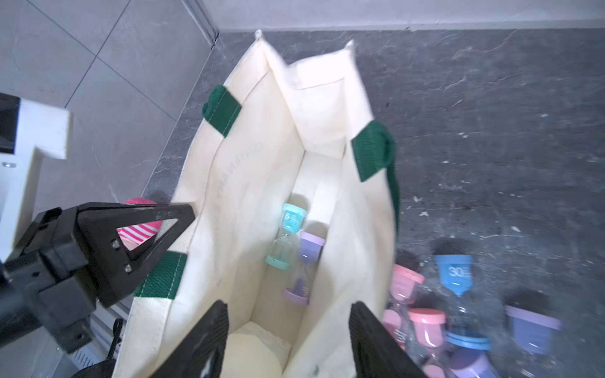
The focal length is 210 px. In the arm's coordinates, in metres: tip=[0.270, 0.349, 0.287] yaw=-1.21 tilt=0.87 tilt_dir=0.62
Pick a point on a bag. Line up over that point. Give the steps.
Bag: pixel (290, 142)
Spot straight below the gripper: (343, 286)
Offset right in the image ≈ -0.060 m
Offset up in the image ≈ 0.202 m
Image right, in the arm's axes = (cos(yaw), sin(yaw)) = (cos(-1.21), sin(-1.21)) = (0.353, -0.936)
Image up, in the arm's axes = (-sin(yaw), cos(yaw)) = (0.936, 0.353)
Move = offset right · image right + offset up · image up = -0.060 · (0.353, -0.936) + 0.202 · (0.936, 0.353) = (0.168, 0.127) m
Target = tip + move = (0.270, 0.349) + (0.168, 0.127) = (0.438, 0.476) m
Length of the move = √(0.168² + 0.127²) = 0.211 m
Lined up before the move (within 0.02 m)? 0.211 ≥ 0.02, so no
